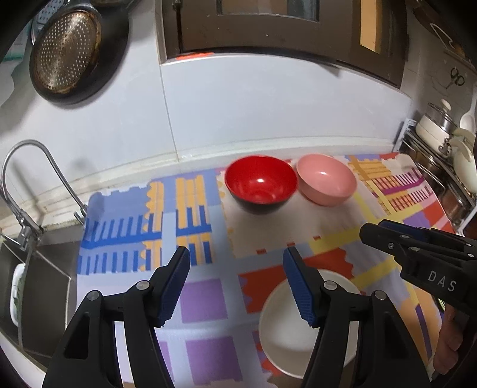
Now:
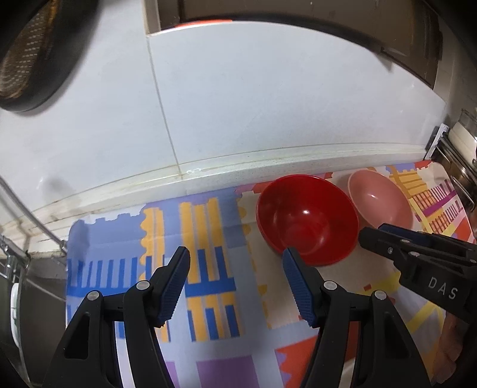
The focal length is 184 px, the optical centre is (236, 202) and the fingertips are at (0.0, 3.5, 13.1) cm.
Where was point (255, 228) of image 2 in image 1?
[227, 193]
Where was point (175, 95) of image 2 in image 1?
[176, 104]
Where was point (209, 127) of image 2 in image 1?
[198, 126]
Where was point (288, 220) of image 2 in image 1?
[249, 185]
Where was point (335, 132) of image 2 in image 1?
[292, 128]
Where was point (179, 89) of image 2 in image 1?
[179, 100]
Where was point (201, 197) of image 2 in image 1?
[191, 174]
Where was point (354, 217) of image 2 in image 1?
[294, 179]
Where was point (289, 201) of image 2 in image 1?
[249, 173]
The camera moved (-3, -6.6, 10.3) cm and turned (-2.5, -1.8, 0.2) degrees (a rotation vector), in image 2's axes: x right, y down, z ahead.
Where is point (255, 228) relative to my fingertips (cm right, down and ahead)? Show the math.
Match in image 1: (227, 193)
Lens distortion: small
Without the rotation = (227, 193) rotated by (2.5, 1.8, -0.2) degrees = (233, 185)
Disparity in y = 185 − 228 = -43 px
Pixels from centre = 185 − 202 = -17 px
Depth = (focal length × move down − pixels from centre × move ahead) / disparity = (184 × (-6.6) − (-17) × 10.3) / (-43) = (-1214.4 − (-175.1)) / (-43) = -1039.3 / (-43) = 24.2 cm
Right of the camera = (x − centre x) × depth / focal length = (255 − 236) × 24.2 / 184 = 2.5 cm
Down from the camera = (y − centre y) × depth / focal length = (228 − 202) × 24.2 / 184 = 3.4 cm
Offset = (right, down, depth) − fingertips = (2.5, 3.4, 24.2) − (0.0, 3.5, 13.1) = (2.5, -0.1, 11.1) cm
Between the fingers? no
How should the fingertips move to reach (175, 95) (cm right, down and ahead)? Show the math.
Match in image 1: (176, 104)
Lens distortion: too large to triangulate
Estimated depth ≈ 17.4 cm
Right of the camera ≈ -6.9 cm
Down from the camera ≈ -12.1 cm
Offset = (right, down, depth) − fingertips = (-6.9, -12.1, 17.4) − (0.0, 3.5, 13.1) = (-6.9, -15.6, 4.3) cm
Between the fingers? no
